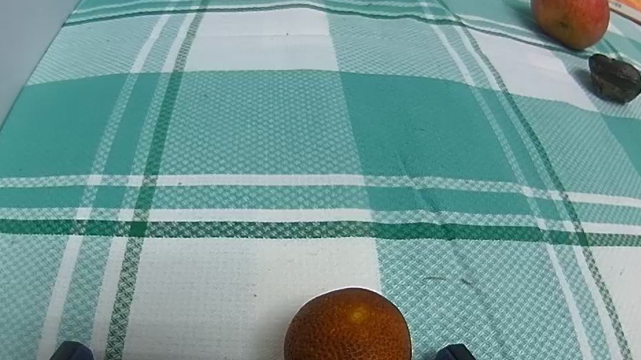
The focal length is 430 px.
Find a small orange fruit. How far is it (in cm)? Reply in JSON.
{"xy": [348, 351], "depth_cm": 8.9}
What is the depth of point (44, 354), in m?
0.11
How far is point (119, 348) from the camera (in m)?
0.12
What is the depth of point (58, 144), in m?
0.17
